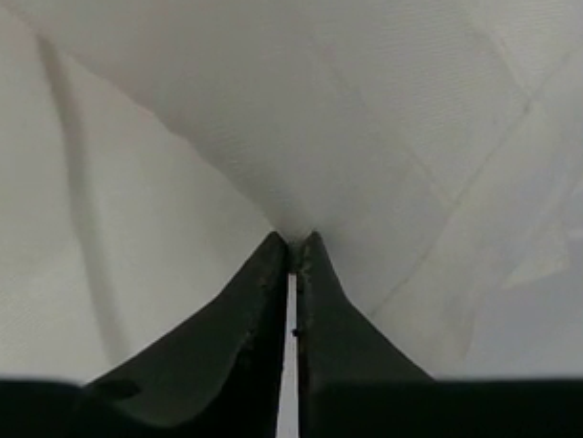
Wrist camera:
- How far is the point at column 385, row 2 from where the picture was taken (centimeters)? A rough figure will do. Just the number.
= 19
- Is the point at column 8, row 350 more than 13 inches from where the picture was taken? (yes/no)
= no
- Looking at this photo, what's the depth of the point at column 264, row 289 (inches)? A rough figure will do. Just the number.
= 4
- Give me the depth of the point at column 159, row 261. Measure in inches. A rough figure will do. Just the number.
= 8
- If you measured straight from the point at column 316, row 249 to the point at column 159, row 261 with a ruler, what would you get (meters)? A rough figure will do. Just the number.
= 0.09
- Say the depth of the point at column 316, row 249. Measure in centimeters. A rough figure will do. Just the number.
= 13
